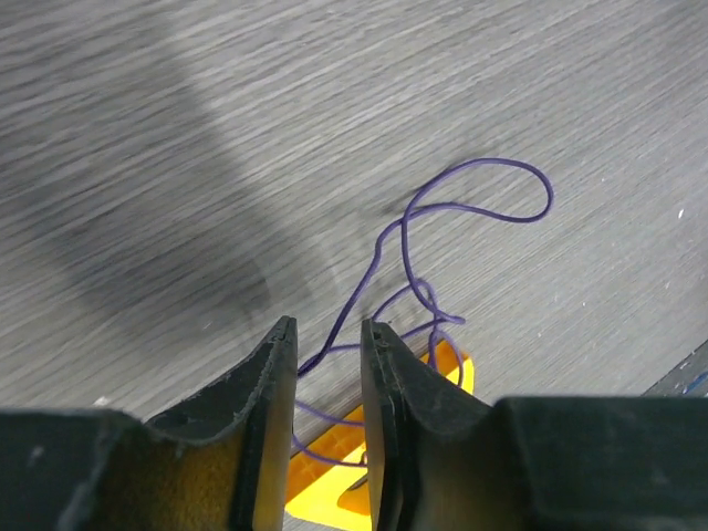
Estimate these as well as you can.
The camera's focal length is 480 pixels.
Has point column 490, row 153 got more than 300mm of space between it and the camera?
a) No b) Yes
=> a
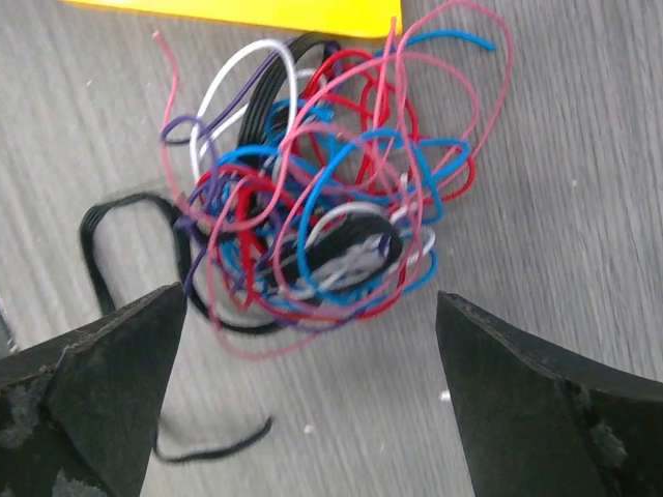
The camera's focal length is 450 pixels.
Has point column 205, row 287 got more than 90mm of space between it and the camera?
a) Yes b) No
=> a
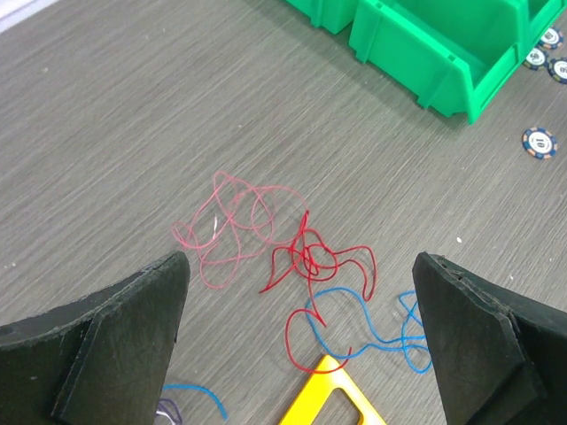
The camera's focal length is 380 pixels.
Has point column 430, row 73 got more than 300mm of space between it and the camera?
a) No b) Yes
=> b
